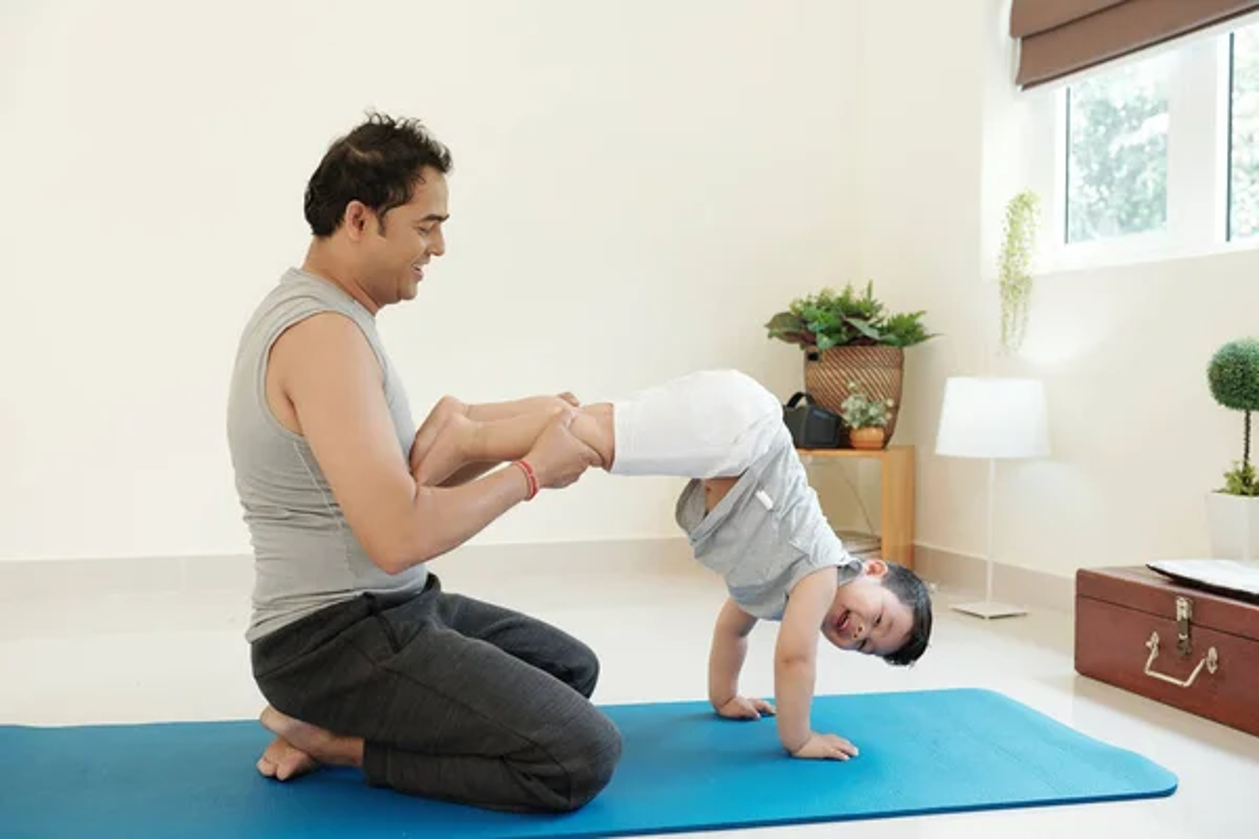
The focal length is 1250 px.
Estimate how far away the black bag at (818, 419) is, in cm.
457.4
